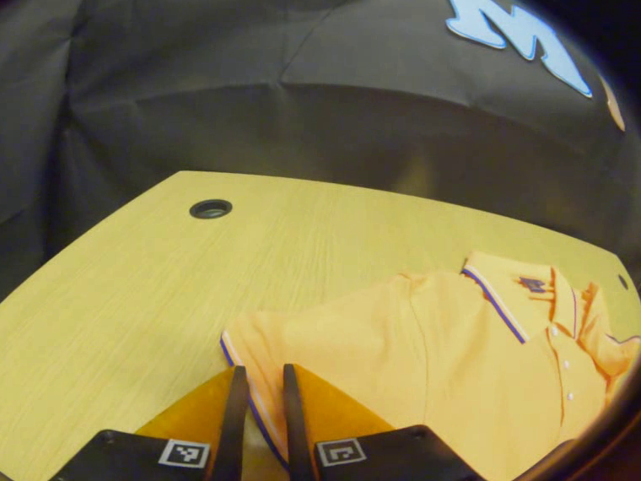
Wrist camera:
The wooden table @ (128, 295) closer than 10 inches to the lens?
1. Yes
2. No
1. Yes
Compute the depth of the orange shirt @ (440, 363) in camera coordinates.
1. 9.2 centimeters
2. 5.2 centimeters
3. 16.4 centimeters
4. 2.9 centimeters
3. 16.4 centimeters
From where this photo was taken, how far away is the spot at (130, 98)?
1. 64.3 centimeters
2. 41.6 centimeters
2. 41.6 centimeters
